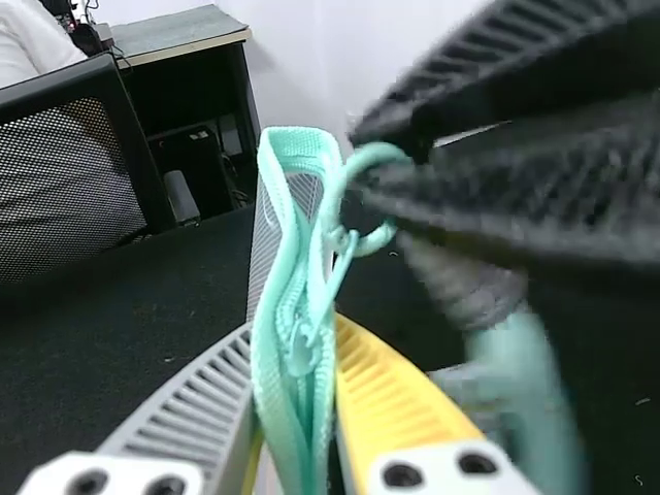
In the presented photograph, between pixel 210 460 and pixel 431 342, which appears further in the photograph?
pixel 431 342

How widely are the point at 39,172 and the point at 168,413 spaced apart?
617mm

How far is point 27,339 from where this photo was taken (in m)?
0.39

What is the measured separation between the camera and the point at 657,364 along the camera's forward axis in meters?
0.31

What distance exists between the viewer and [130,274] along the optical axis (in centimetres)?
43.8

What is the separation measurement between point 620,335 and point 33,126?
0.64 meters

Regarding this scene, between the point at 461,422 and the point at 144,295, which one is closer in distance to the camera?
the point at 461,422

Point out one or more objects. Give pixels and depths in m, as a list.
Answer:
- pouch [293,309]: 0.111 m

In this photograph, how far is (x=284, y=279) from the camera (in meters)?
0.12

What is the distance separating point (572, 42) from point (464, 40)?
20mm

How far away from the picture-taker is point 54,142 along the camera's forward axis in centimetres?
58.8

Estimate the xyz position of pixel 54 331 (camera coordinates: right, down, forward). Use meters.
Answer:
(-0.221, 0.075, 0.393)

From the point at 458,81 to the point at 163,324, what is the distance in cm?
34.6

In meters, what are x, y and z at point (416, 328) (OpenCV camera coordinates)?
(0.072, 0.065, 0.350)

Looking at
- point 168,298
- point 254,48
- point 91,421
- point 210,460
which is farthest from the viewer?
point 254,48

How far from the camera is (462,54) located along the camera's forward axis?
9.2cm

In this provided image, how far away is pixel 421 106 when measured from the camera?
0.314 ft

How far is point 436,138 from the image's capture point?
3.96 inches
